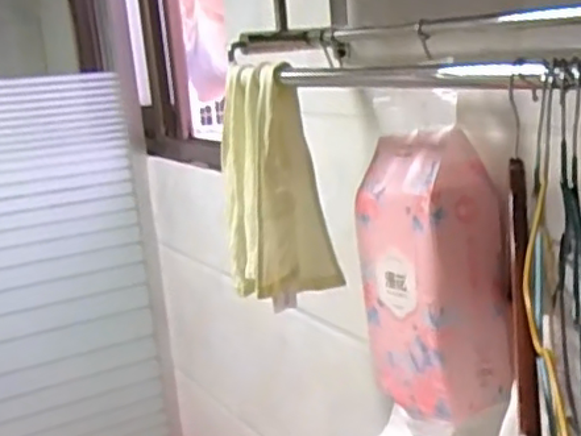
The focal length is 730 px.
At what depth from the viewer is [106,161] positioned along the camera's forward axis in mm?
1544

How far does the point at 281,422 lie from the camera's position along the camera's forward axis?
110.9cm

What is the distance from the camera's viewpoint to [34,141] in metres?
1.442

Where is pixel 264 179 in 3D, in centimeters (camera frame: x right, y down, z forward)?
(-2.5, -3.6, 70.1)

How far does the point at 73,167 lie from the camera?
1.501m

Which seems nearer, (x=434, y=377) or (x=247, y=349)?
(x=434, y=377)

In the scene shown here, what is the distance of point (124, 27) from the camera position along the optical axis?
1226 millimetres

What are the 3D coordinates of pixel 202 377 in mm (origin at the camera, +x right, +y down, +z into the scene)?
(-158, 287, 1308)

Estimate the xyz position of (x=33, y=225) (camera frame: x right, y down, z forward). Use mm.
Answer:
(-493, 16, 1430)

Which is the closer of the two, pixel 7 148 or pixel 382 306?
pixel 382 306

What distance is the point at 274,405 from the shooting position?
1112 millimetres

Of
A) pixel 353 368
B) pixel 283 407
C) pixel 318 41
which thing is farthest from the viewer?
pixel 283 407

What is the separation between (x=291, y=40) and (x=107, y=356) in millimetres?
917

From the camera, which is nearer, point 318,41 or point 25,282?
point 318,41

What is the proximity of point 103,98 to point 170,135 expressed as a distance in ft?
0.966

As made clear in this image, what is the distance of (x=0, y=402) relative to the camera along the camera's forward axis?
1328mm

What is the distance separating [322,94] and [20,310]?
855 mm

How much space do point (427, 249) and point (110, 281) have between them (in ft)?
3.310

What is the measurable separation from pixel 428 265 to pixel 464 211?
0.183ft

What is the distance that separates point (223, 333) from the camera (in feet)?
3.874

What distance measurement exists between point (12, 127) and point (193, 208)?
43.2cm

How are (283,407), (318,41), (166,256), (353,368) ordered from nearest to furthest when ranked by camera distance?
(318,41)
(353,368)
(283,407)
(166,256)

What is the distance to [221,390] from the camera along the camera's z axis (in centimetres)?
125.7
